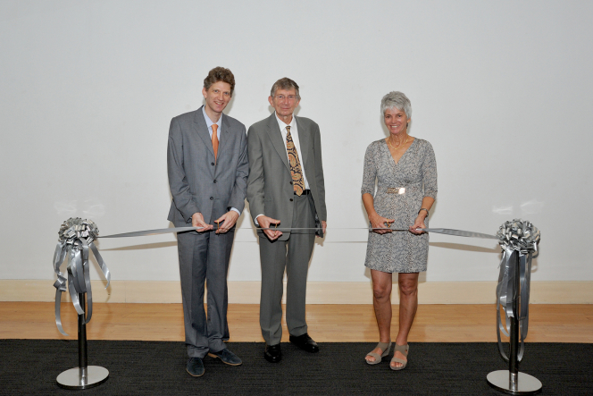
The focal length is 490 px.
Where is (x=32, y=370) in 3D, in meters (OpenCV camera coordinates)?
(-1.65, 1.08, 3.04)

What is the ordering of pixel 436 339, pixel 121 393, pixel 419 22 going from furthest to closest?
1. pixel 419 22
2. pixel 436 339
3. pixel 121 393

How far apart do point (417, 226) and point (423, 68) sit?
209 cm

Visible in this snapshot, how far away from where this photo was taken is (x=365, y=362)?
3195 millimetres

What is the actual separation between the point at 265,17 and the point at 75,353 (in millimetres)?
3260

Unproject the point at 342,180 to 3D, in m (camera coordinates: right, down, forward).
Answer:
(0.45, -0.17, 4.70)

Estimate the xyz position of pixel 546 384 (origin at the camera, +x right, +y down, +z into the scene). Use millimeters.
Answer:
(1471, 1100, 2861)

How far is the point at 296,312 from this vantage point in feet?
11.5

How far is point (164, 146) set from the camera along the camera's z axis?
4.68 m

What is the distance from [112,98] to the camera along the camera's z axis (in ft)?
15.2

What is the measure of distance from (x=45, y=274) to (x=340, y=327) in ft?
9.76

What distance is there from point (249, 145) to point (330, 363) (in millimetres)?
1548

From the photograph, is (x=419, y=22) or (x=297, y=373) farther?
(x=419, y=22)

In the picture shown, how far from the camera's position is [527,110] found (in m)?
4.62

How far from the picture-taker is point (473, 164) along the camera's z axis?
4.67m

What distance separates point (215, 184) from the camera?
123 inches

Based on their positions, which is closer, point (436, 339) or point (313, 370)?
point (313, 370)

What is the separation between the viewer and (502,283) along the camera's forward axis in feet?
9.33

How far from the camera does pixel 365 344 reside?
11.6ft

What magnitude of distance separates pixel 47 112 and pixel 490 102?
4231 millimetres

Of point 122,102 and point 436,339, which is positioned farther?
point 122,102

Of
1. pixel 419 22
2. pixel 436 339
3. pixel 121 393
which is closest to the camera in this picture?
pixel 121 393

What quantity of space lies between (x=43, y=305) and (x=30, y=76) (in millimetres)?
2181
